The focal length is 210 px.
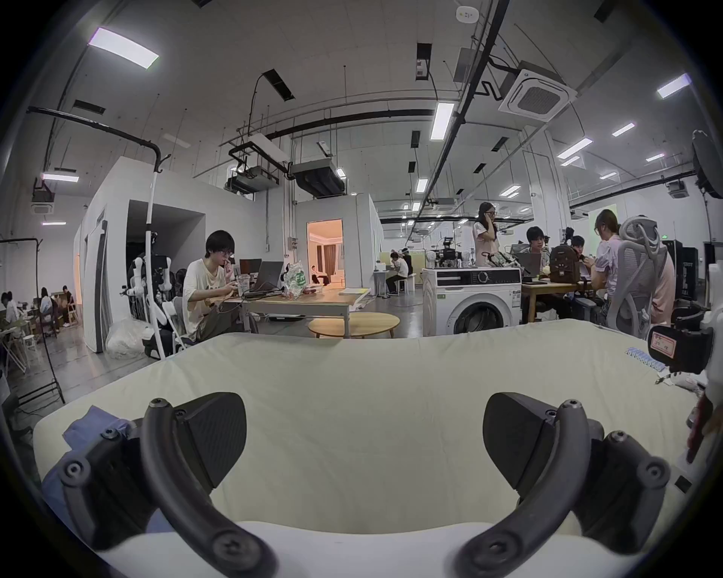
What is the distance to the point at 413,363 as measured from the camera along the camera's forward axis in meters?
0.650

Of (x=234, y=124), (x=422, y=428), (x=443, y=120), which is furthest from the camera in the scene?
(x=234, y=124)

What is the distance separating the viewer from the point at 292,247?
19.521ft

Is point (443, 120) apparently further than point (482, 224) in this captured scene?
Yes

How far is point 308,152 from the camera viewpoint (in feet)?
18.618

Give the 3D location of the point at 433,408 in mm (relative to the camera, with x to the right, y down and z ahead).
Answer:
(154, 258, 402)

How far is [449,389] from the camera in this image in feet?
1.539

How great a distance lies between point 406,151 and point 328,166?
10.029 feet

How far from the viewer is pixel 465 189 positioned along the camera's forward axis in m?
7.213

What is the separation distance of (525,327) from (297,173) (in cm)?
530.1

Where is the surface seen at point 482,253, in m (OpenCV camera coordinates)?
(0.971, -0.289, 1.540)

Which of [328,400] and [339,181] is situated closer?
[328,400]

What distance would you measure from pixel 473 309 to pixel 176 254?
5843mm

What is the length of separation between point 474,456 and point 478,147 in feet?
26.897

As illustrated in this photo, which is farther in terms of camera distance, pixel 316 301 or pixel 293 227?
pixel 293 227

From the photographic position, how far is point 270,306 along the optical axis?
111.0 cm

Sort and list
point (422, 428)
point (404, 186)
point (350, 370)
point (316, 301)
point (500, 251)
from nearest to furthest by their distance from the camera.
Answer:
point (422, 428)
point (350, 370)
point (316, 301)
point (500, 251)
point (404, 186)

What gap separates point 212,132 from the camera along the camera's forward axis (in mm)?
3841

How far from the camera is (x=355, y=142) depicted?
18.354ft

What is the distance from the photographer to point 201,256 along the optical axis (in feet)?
12.343

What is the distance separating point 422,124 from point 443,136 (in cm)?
240.0

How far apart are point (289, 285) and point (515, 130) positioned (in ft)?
25.490

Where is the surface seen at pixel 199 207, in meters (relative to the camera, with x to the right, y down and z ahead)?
(-3.494, -1.756, 3.525)
